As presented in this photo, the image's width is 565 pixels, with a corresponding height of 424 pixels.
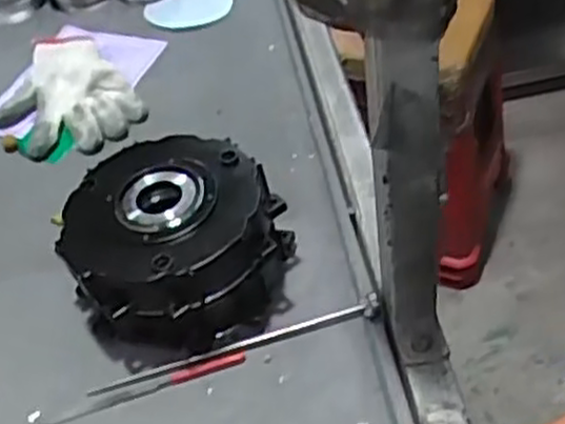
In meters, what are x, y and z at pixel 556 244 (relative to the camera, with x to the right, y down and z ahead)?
(0.599, 0.072, 1.682)

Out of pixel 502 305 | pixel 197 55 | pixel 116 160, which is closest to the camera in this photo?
pixel 116 160

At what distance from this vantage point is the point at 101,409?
65.7cm

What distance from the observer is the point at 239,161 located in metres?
0.695

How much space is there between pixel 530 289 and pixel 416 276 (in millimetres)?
1058

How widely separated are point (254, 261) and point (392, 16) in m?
0.286

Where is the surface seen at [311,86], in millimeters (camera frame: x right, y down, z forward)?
(35, -144, 917)

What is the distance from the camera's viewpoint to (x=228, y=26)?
1021 mm

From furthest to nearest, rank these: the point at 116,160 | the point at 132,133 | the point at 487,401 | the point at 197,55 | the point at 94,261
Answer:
the point at 487,401
the point at 197,55
the point at 132,133
the point at 116,160
the point at 94,261

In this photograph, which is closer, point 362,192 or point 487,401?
point 362,192

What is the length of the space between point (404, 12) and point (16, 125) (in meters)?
0.599

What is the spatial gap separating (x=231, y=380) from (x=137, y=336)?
0.090 m

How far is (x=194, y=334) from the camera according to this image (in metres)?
0.679

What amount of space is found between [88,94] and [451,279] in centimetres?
94.2

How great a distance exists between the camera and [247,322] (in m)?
0.683

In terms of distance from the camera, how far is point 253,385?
2.136ft

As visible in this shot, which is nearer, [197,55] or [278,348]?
[278,348]

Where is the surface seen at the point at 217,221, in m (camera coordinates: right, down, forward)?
(-0.051, 0.008, 0.636)

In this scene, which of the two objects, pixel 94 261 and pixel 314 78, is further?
pixel 314 78

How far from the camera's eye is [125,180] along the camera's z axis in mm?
691

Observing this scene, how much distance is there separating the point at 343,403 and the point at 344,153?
0.299 meters

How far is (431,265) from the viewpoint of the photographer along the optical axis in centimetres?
63.1

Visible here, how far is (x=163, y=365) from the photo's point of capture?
26.43 inches
